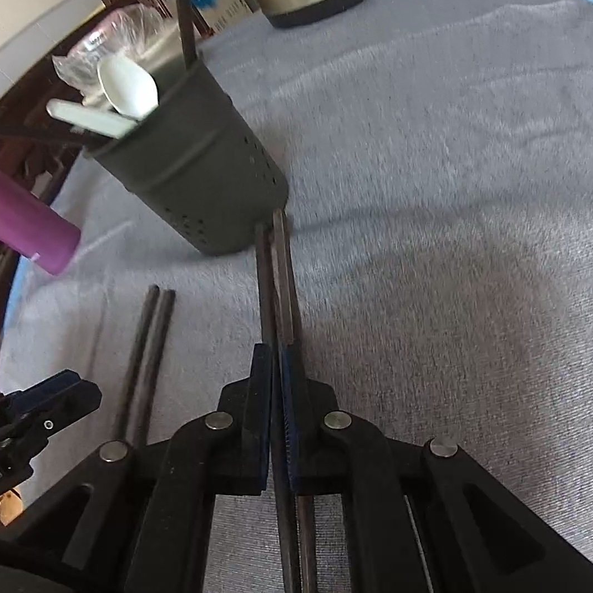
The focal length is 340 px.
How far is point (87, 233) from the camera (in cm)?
33.5
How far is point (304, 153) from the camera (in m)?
0.221
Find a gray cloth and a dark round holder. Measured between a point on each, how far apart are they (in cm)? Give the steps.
Gray cloth: pixel (493, 156), depth ≈ 14.9 cm
Dark round holder: pixel (194, 161), depth ≈ 15.0 cm
Offset across the image ≈ 15.5 cm
Depth offset = 15.0 − 14.9 = 0.1 cm
Distance = √(offset across the image² + depth offset²) = √(15.5² + 0.1²) = 15.5 cm
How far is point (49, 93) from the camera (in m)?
0.480
